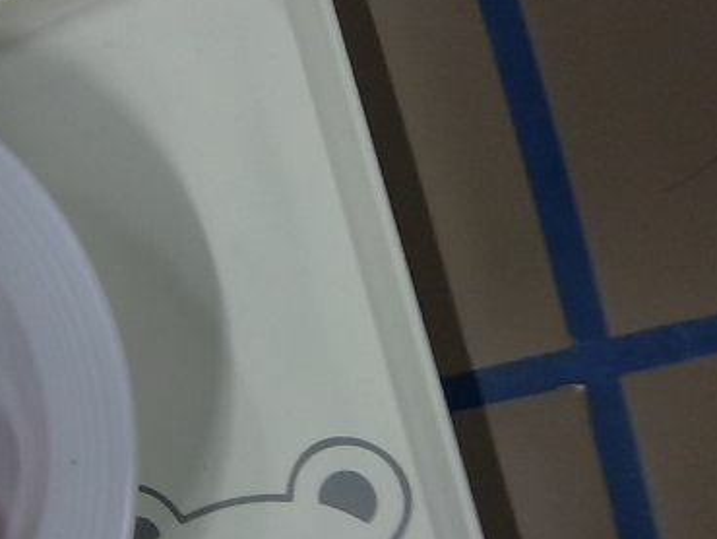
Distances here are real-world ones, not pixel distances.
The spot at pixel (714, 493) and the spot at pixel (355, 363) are 0.10 metres apart.
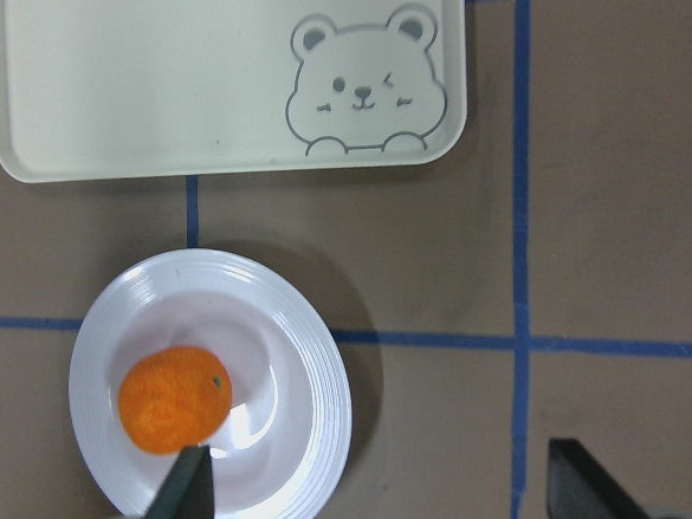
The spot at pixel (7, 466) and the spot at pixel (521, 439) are 0.43 metres apart.
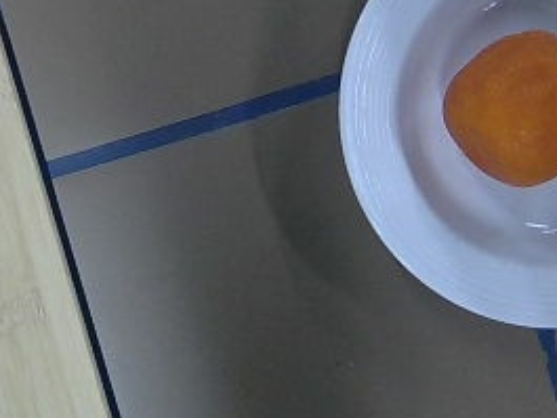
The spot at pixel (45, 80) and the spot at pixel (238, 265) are 0.14 metres apart.
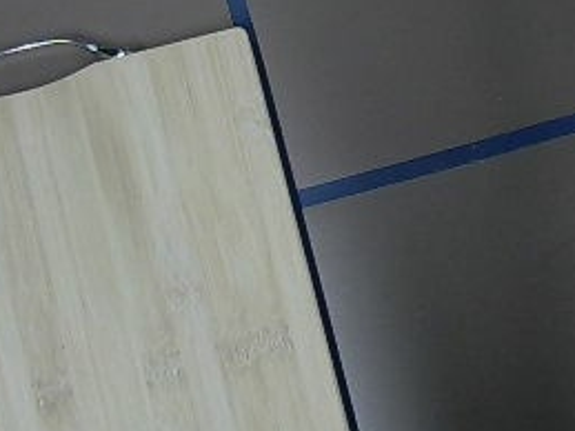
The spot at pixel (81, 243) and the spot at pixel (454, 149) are 0.20 metres apart.
